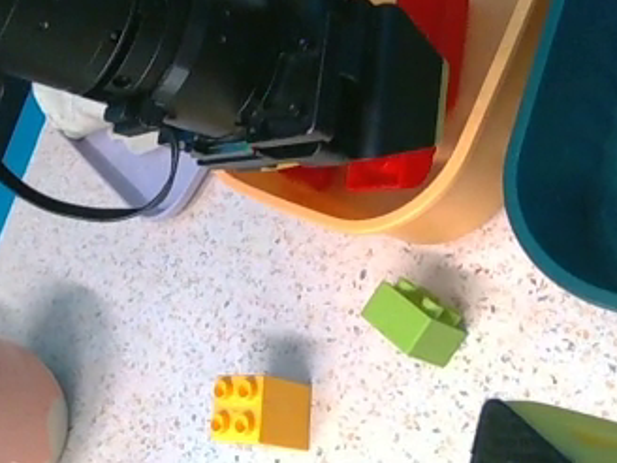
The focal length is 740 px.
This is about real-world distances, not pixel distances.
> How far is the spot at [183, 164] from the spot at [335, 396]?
200 mm.
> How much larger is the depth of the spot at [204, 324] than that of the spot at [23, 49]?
248 mm.
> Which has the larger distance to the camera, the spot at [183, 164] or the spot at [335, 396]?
The spot at [183, 164].
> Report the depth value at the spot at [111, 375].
488 mm.
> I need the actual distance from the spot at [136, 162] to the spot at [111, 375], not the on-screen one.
153 mm.
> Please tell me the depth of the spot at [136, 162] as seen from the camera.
533 mm.
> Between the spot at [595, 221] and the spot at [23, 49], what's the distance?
227 mm.
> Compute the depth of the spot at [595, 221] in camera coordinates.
309 mm.
